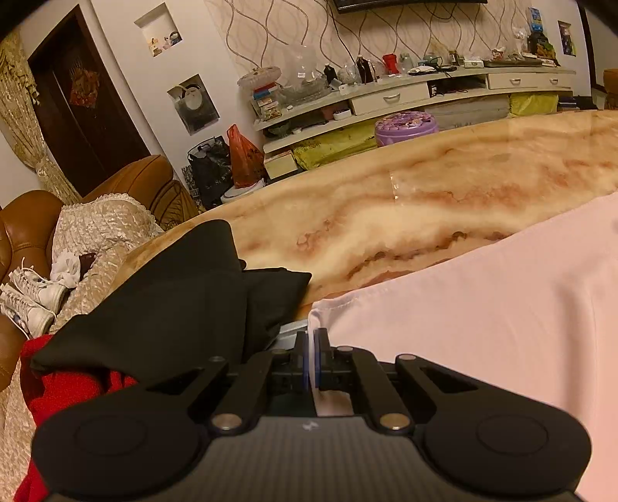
Farther one, point (87,153) or point (294,257)? -> Point (87,153) is the more distant one.
When you look at this picture and think about how far things are from the camera, which would you say is nearer, point (88,163) or point (182,201)? -> Point (182,201) is the nearer one.
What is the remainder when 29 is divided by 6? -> The remainder is 5.
Tell which is farther away: the marble-pattern table near (443,193) or point (211,248). -> The marble-pattern table near (443,193) is further away.
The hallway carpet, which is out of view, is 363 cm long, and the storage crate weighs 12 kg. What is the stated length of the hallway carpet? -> The stated length of the hallway carpet is 363 cm.
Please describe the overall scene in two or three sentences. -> A black gripper is positioned at the edge of a table with a brown and cream marble-like pattern, where a pale pink cloth is spread out and black and red fabrics lie to the left. Brown seating with a textured cream cover and a pair of white shoes is visible at the left. In the background, a long shelf unit with drawers holds many small items beneath a wall-mounted screen.
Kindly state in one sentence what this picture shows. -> The picture shows a black gripper beside pink, black and red fabrics at a marble-patterned table in a furnished room.
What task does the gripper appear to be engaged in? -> It appears to be handling or folding cloth on the table.
Is point (385,216) or is point (118,346) the farther one from the camera? -> Point (385,216), it's more distant.
